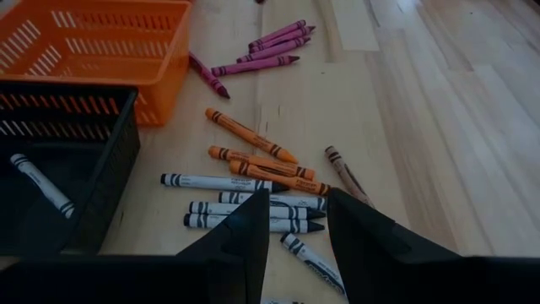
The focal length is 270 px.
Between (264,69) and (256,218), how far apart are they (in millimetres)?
229

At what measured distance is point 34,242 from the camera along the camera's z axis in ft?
0.561

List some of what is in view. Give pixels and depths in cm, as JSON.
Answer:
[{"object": "white crayon", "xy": [44, 187], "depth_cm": 18.6}, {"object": "black tray", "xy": [59, 135], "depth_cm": 21.2}]

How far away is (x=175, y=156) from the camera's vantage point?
21.6cm

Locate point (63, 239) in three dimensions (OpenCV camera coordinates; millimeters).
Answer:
(-95, 39, 124)

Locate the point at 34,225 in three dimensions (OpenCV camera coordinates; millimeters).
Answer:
(-156, 47, 178)

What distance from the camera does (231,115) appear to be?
24.3 centimetres

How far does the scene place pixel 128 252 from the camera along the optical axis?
0.171 meters

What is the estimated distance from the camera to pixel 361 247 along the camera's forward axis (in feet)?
0.240

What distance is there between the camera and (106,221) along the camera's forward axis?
0.556ft

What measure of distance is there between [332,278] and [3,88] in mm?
247

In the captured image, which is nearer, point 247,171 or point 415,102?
point 247,171

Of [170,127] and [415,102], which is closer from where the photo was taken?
[170,127]

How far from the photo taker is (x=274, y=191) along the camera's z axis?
0.196 metres

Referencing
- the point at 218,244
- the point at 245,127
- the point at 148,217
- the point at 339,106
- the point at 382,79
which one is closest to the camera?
the point at 218,244

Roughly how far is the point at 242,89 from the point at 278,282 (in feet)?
0.572

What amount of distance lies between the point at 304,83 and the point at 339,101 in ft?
0.133

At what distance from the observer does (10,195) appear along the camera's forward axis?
0.189 m
